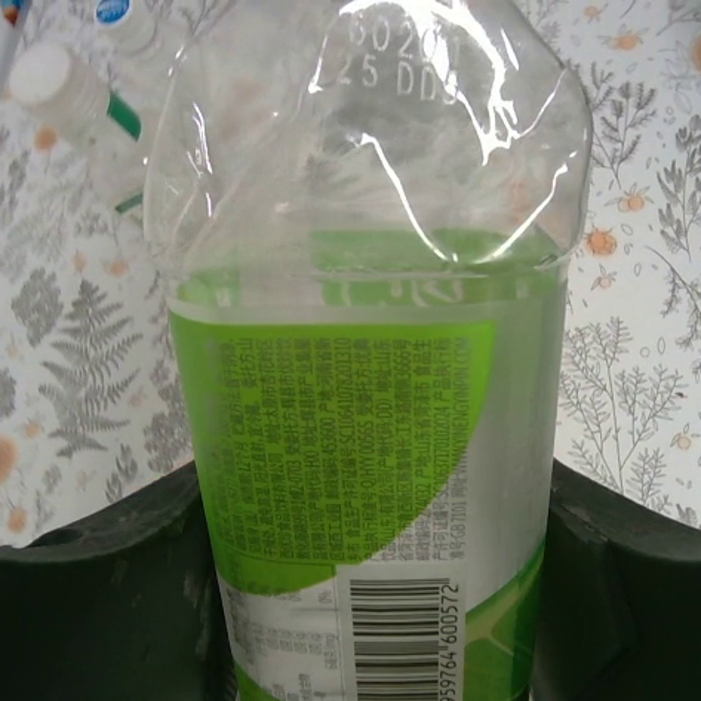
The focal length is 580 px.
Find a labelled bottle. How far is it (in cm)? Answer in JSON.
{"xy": [54, 85], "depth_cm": 29.5}
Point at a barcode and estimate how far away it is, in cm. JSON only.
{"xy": [403, 652], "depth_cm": 7.7}
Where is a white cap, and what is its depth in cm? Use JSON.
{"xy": [126, 37], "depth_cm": 36.8}
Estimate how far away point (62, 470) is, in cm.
47.0
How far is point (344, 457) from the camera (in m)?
0.068
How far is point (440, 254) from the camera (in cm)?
6.1
